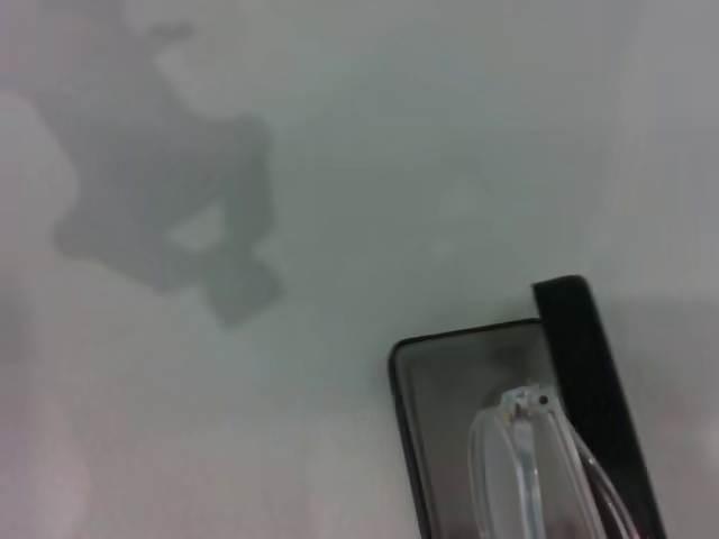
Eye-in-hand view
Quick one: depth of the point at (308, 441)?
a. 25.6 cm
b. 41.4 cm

a.

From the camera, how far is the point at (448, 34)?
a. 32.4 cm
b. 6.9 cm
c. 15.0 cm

a.

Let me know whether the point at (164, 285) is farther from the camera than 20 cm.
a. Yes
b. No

a.

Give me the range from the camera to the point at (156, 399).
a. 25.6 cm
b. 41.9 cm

a.

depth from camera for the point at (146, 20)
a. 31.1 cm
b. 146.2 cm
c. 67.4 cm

a.

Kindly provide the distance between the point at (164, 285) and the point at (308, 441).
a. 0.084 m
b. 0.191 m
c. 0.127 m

a.

